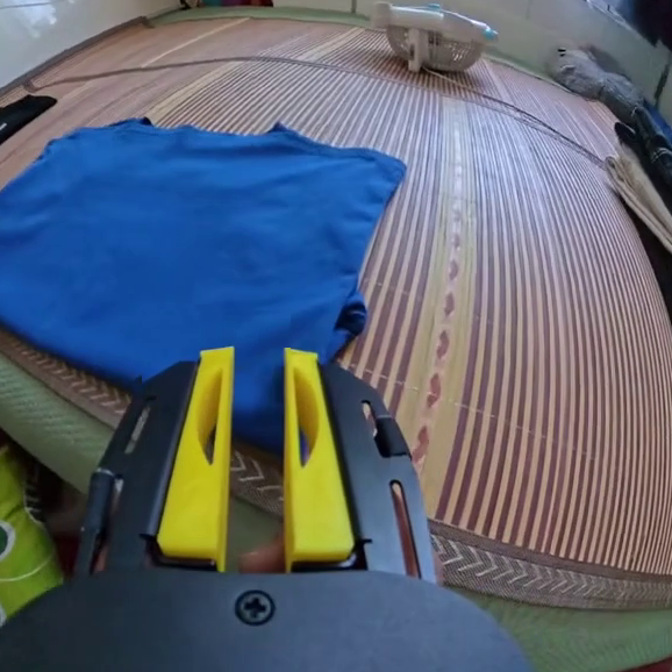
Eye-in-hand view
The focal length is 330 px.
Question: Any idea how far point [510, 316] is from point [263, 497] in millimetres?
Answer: 312

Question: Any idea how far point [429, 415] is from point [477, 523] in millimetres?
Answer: 103

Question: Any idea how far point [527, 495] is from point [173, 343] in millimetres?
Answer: 356

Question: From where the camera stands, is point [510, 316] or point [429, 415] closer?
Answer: point [429, 415]

